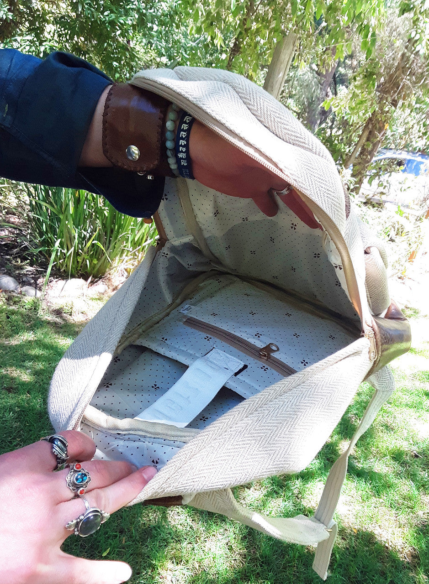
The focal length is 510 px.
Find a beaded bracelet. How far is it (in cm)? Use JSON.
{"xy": [181, 142], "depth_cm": 37.7}
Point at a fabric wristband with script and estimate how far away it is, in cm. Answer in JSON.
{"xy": [184, 145], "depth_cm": 37.8}
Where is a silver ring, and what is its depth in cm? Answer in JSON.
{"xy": [87, 521], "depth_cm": 30.7}
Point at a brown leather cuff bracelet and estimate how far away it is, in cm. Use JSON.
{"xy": [135, 131], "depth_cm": 37.6}
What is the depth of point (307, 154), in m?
0.356
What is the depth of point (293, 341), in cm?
51.6
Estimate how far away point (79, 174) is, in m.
0.409
